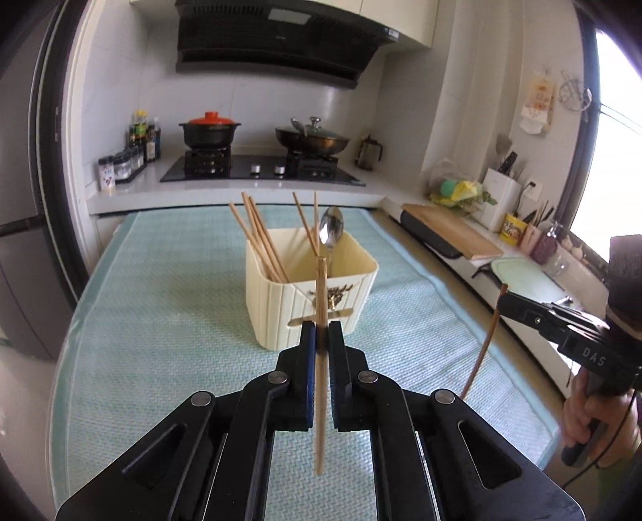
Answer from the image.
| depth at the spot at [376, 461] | 0.050 m. |
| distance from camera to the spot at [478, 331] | 0.433 m. |
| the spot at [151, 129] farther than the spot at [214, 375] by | 0.510 m. |
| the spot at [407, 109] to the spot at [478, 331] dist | 1.046 m. |
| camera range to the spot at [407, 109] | 0.969 m. |
